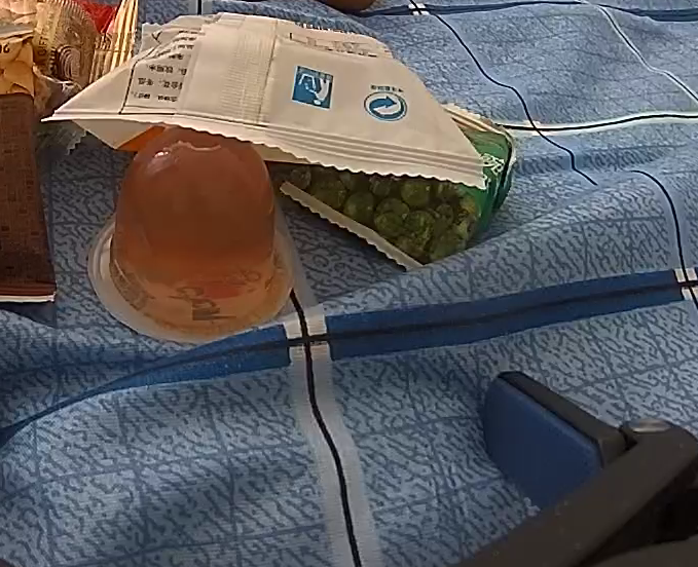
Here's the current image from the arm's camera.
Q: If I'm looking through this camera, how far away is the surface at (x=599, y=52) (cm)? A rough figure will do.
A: approximately 33 centimeters
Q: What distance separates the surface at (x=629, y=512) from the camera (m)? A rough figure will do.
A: approximately 0.07 meters
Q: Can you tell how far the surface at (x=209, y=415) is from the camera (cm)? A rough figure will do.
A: approximately 14 centimeters
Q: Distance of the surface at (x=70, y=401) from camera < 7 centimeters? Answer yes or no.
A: no
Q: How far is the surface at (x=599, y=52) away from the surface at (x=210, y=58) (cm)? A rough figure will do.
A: approximately 22 centimeters
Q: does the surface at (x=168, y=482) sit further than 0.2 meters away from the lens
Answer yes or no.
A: no
